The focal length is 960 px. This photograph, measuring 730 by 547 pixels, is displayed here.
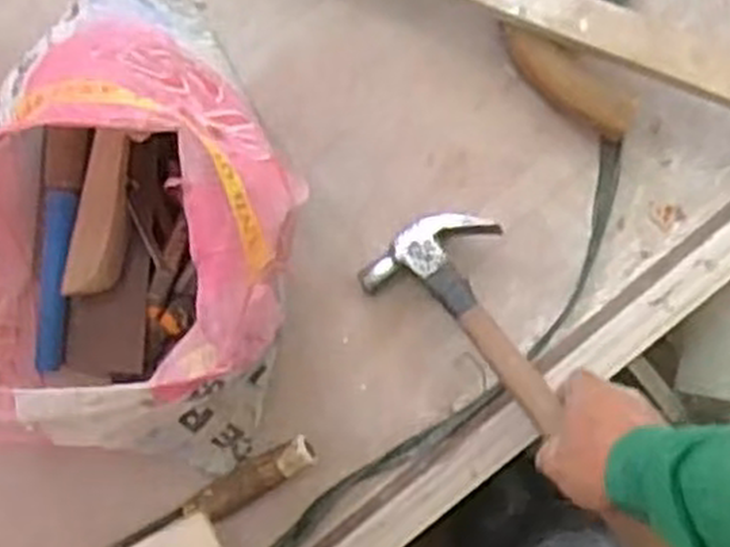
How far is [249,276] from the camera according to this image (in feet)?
1.720

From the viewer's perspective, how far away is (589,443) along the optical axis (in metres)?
0.580

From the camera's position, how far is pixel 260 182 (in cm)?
56.5

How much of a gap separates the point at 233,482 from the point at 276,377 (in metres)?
0.092

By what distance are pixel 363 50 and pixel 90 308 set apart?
11.41 inches

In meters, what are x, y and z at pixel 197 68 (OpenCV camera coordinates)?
(-0.111, -0.133, 0.640)

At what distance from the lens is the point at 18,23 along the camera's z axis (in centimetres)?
76.1

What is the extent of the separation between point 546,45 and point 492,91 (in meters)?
0.052

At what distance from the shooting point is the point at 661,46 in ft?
2.374

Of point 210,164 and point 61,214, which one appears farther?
point 61,214

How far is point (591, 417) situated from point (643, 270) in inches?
9.05

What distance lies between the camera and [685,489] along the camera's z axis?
48.5 cm

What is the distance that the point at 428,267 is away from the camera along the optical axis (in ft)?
2.447

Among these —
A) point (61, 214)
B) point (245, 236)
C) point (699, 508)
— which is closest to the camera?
point (699, 508)

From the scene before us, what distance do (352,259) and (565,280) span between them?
0.170 meters

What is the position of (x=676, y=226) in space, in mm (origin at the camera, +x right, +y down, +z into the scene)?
(243, -34, 783)

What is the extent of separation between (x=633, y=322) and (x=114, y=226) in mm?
393

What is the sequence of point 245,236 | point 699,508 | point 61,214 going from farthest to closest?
1. point 61,214
2. point 245,236
3. point 699,508

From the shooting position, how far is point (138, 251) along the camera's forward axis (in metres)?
0.716

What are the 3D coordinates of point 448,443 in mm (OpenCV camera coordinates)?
(67, 137, 769)

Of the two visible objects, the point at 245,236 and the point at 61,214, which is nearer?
the point at 245,236

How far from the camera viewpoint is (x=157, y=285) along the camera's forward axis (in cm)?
73.3

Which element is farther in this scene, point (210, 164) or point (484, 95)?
point (484, 95)
